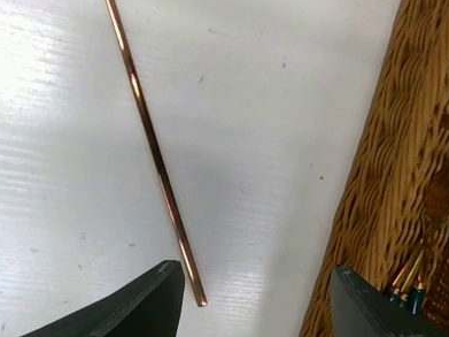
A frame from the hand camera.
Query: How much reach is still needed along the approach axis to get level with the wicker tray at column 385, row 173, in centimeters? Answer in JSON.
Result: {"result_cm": 10.6}
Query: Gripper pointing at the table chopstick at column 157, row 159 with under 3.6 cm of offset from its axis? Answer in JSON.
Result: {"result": false}
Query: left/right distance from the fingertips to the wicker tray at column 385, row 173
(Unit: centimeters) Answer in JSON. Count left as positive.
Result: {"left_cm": -7.1}
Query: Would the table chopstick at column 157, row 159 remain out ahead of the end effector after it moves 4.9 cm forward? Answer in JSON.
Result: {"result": true}
